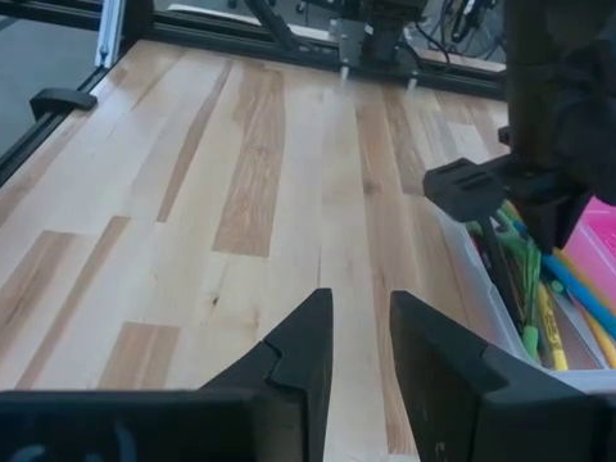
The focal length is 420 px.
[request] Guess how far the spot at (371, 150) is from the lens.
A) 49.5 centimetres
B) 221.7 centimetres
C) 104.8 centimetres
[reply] A
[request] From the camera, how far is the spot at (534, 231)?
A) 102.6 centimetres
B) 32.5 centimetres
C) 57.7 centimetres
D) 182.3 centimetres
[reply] B
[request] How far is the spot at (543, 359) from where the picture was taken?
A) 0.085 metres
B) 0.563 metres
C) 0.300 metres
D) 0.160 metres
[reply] C
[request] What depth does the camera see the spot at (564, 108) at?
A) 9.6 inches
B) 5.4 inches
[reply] A
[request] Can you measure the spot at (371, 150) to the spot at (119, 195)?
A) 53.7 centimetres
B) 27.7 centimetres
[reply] B
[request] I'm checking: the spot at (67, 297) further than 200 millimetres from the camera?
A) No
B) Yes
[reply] B
